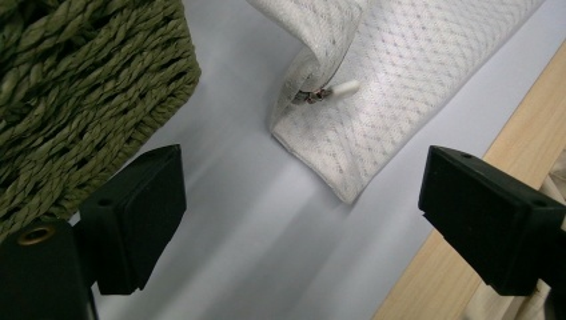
### Is point x=96, y=128 more remote from the camera than point x=325, y=244?
[1] No
[2] Yes
1

### Looking at this photo, what's the depth of point x=139, y=111?
[1] 11.8 centimetres
[2] 5.9 centimetres
1

### Point x=112, y=66 is less than 3.8 centimetres from camera, true?
[1] Yes
[2] No
2

### the depth at point x=434, y=18?
[1] 16.5 centimetres
[2] 76.4 centimetres
[3] 7.7 centimetres
[4] 35.5 centimetres
1

### Is it the case that point x=108, y=151 is closer to the camera than point x=307, y=195?
[1] No
[2] Yes
2

